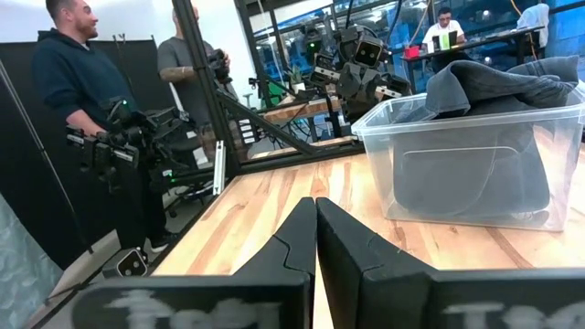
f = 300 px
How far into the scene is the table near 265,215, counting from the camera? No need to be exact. 562 millimeters
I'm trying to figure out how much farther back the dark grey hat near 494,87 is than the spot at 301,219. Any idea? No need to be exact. 204 millimeters
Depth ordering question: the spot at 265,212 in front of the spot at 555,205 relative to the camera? no
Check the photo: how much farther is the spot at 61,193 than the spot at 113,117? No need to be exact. 1618 millimeters
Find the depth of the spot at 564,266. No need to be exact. 289 millimeters
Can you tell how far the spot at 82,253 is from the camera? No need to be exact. 2512 millimeters
